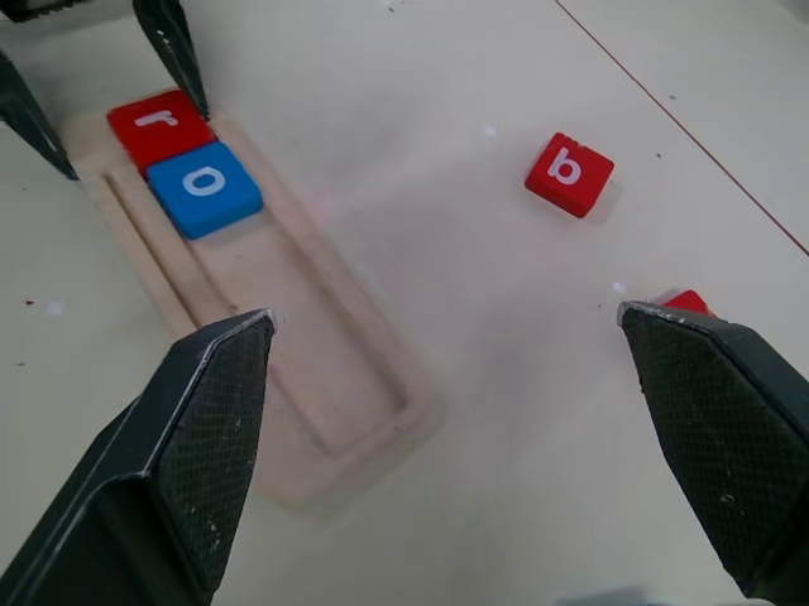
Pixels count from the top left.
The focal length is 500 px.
Any idea how wide the blue block at 204,188 is?
1.3 in

Depth estimate for the wooden tray at 349,390, please.
6.5 in

Next, the distance between the wooden tray at 349,390 and the blue block at 204,188.
3.7 in

